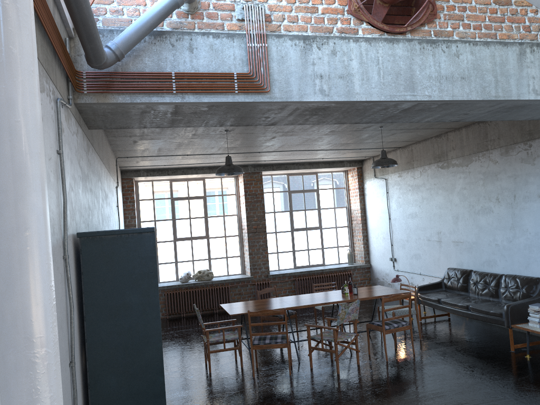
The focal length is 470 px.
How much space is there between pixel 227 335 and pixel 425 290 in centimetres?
436

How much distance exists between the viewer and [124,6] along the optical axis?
4.32 meters

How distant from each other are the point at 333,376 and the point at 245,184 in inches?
280

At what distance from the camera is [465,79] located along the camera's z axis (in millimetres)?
5094

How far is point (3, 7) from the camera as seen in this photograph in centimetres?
123

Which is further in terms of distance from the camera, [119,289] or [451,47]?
[451,47]

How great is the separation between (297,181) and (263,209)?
172 centimetres

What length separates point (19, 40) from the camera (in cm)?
125

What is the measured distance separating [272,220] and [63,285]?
11.0 m

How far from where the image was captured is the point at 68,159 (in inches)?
140

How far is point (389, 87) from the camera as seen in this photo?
485 cm

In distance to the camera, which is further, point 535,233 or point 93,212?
point 535,233

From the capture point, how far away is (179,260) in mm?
13131

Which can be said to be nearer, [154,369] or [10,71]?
[10,71]

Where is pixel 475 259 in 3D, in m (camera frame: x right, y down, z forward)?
(4.09, 1.14, 9.31)

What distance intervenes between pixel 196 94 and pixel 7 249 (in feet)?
10.9

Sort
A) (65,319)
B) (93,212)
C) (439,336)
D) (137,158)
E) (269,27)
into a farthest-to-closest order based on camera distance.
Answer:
(137,158) > (439,336) > (93,212) > (269,27) > (65,319)

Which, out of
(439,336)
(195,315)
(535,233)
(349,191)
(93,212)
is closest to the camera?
(93,212)

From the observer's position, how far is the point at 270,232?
13830 mm

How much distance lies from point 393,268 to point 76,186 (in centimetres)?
1001

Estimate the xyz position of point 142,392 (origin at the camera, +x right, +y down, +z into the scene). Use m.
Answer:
(-0.97, 1.44, 3.55)

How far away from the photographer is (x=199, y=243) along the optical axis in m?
13.3

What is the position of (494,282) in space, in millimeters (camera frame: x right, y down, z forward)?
(3994, 1432, 8325)
